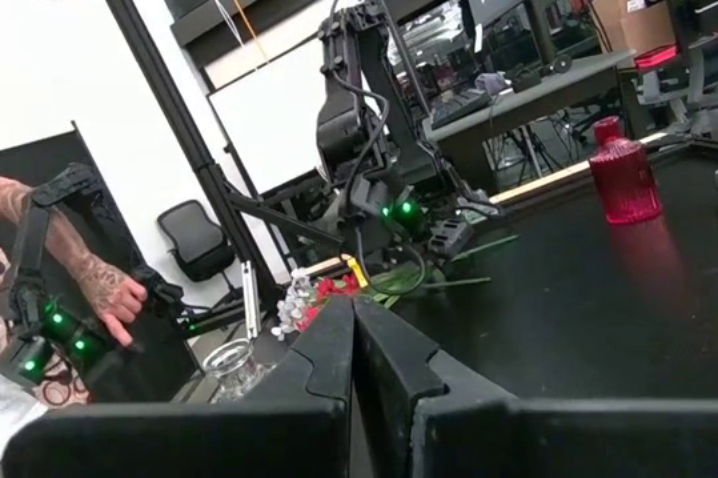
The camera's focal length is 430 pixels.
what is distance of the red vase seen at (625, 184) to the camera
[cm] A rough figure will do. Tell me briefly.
The red vase seen at (625, 184) has a depth from the camera of 51 centimeters.

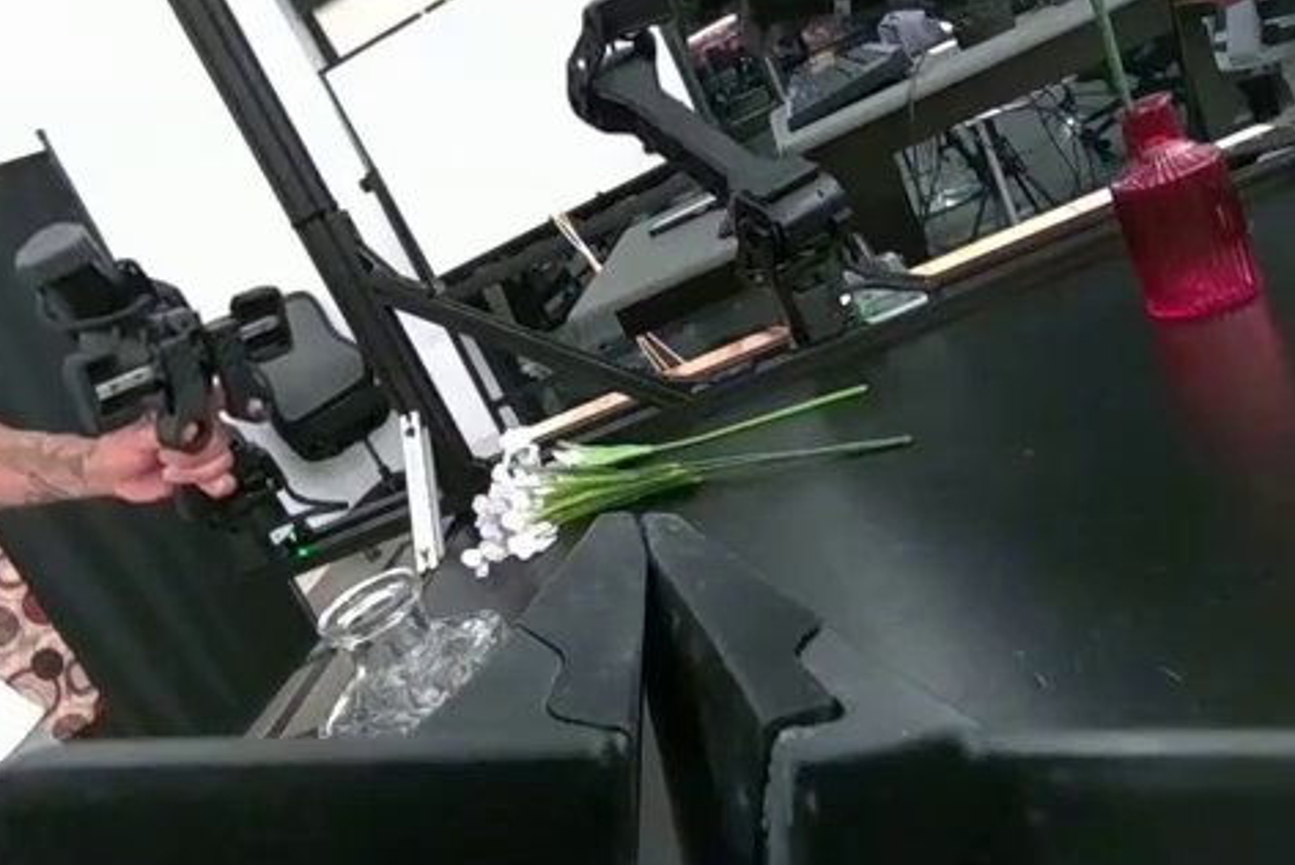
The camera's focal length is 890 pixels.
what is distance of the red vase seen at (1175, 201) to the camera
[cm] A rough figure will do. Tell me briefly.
The red vase seen at (1175, 201) has a depth from the camera of 50 centimeters.

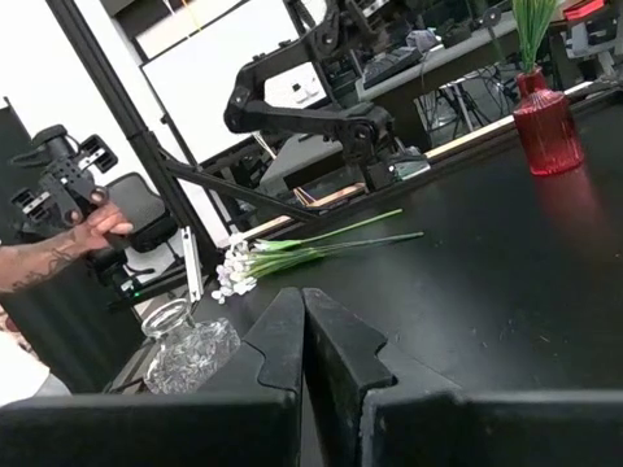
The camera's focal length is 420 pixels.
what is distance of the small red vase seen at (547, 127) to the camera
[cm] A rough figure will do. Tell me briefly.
The small red vase seen at (547, 127) has a depth from the camera of 50 centimeters.

